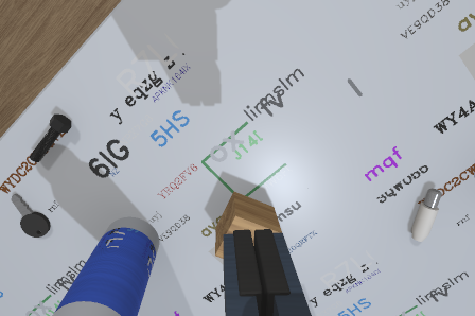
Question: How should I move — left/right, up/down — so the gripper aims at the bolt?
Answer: 13.3 cm left and 2.2 cm up should do it.

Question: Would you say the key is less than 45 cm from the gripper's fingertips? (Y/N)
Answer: Y

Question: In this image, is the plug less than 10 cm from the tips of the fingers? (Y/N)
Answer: N

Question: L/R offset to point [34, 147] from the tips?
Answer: 15.3 cm left, roughly.

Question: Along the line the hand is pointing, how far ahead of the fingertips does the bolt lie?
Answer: Roughly 9.8 cm ahead of the tips.

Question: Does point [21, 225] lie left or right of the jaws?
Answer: Looks like left.

